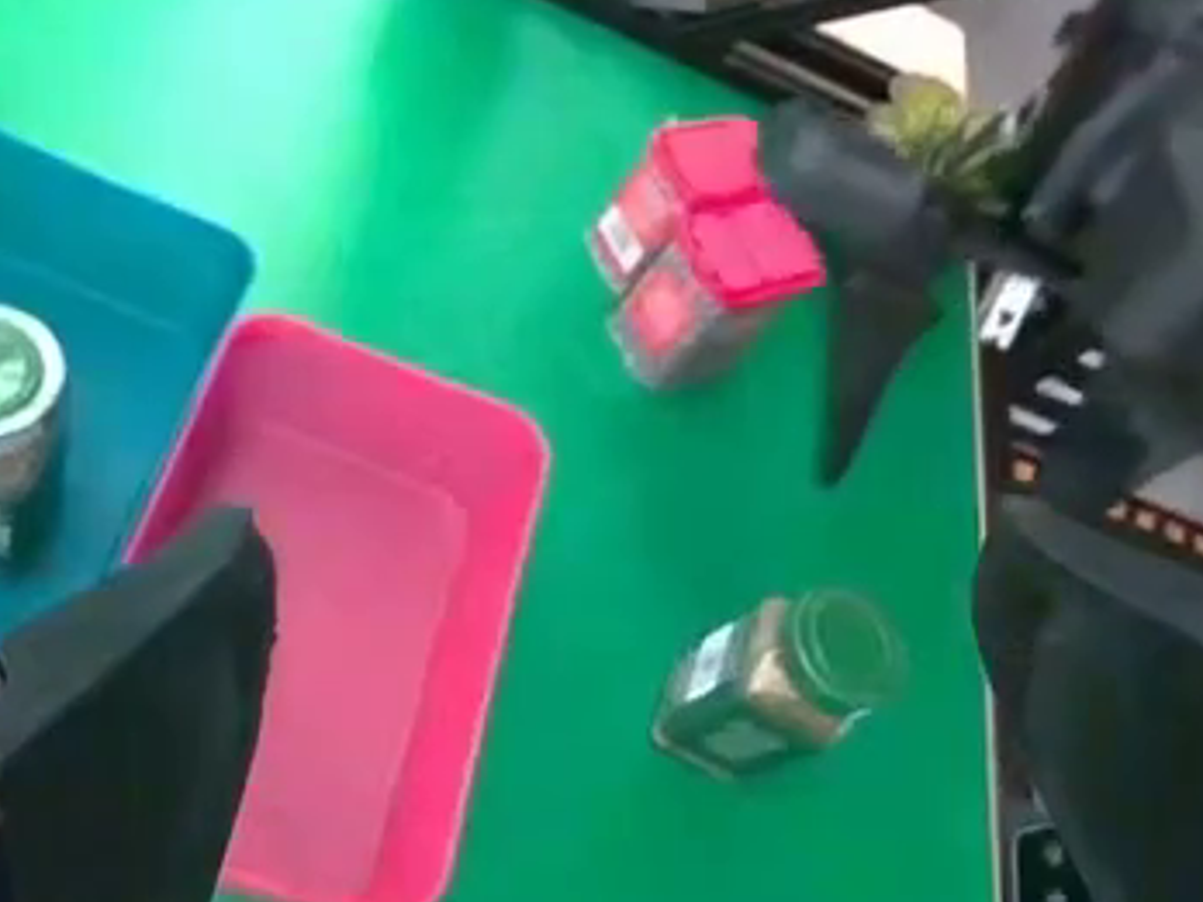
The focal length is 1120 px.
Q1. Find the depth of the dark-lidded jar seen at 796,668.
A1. 376mm

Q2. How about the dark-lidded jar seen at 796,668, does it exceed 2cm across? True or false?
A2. True

